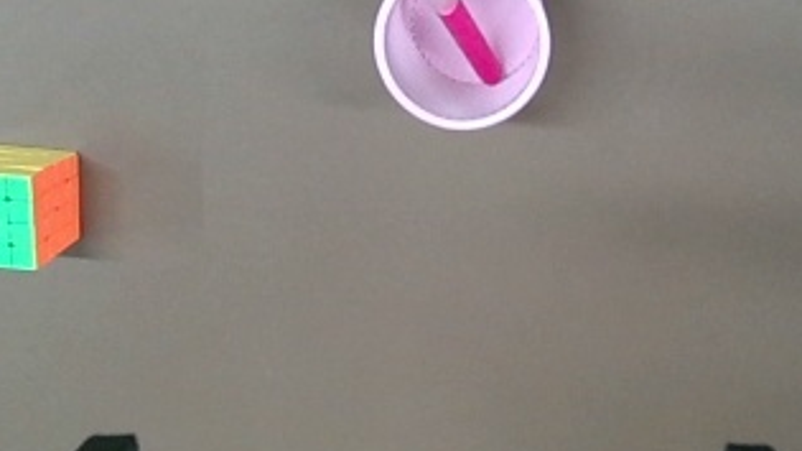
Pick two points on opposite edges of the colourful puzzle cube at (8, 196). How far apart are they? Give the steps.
True size ≈ 7.8 cm
Opposite edges: (8, 146), (8, 268)
Apparent size = 268 − 146 = 122 px
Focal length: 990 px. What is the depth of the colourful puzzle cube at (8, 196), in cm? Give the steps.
Distance = focal length × true size ÷ apparent size = 990 × 7.8 ÷ 122 = 63.3 cm
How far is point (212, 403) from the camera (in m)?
0.670
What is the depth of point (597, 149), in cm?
61.2
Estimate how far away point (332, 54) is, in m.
0.609
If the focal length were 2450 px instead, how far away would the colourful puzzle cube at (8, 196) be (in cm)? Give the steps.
Distance = focal length × true size ÷ apparent size = 2450 × 7.8 ÷ 122 = 156.6 cm
